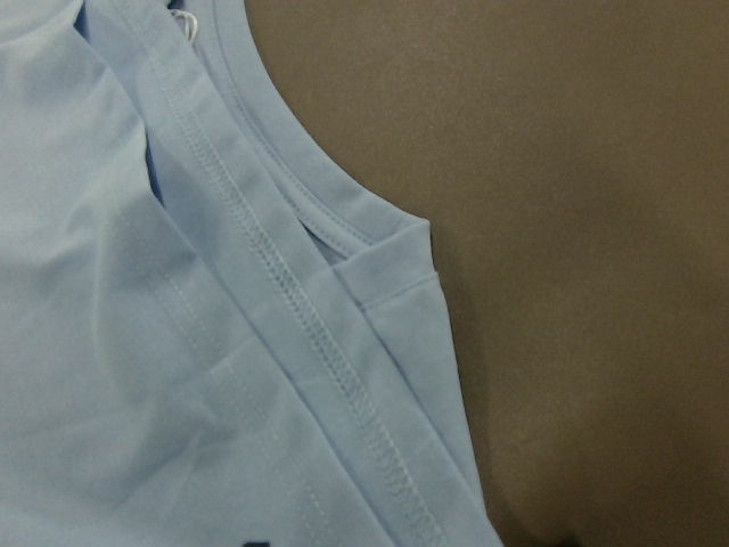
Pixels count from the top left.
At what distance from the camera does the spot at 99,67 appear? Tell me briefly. Measured from the camera, the spot at 99,67 is 22.9 centimeters away.
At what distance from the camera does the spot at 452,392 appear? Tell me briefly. Measured from the camera, the spot at 452,392 is 16.0 centimeters away.
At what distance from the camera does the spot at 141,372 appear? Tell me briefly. Measured from the camera, the spot at 141,372 is 18.4 centimeters away.
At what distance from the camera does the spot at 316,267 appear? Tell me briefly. Measured from the camera, the spot at 316,267 is 18.2 centimeters away.
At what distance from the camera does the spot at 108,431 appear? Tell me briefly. Measured from the camera, the spot at 108,431 is 18.1 centimeters away.
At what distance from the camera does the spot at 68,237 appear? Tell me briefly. Measured from the camera, the spot at 68,237 is 20.7 centimeters away.
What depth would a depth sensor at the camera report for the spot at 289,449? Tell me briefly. In camera coordinates, the spot at 289,449 has a depth of 16.5 centimeters.
